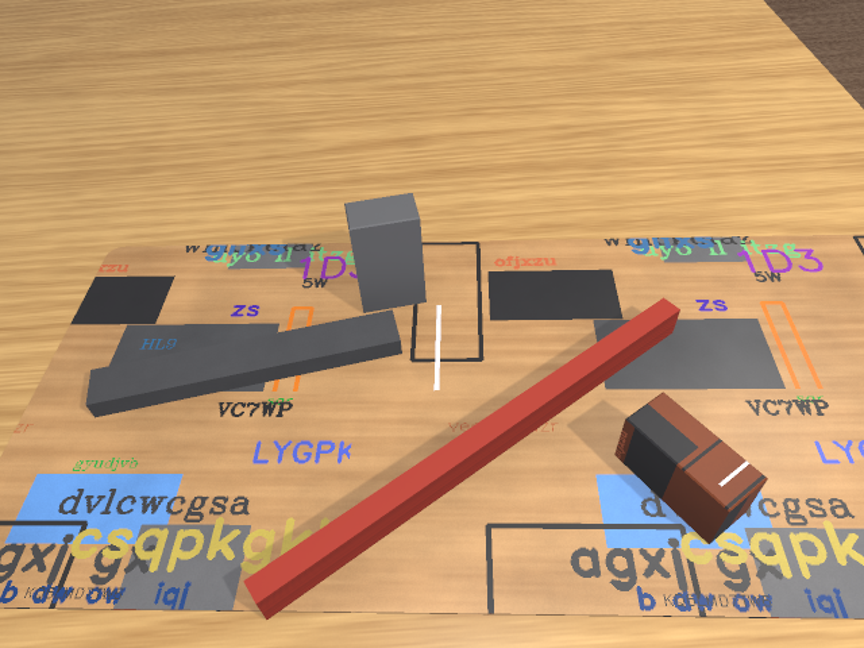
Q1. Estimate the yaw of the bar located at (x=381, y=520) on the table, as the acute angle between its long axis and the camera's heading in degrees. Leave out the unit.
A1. 56

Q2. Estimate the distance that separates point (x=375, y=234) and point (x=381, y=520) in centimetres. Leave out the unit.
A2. 15.9

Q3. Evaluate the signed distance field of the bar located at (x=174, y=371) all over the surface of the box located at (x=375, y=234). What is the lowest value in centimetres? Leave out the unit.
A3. 1.2

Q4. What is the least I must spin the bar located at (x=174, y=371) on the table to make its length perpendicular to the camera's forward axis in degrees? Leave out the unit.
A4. 13

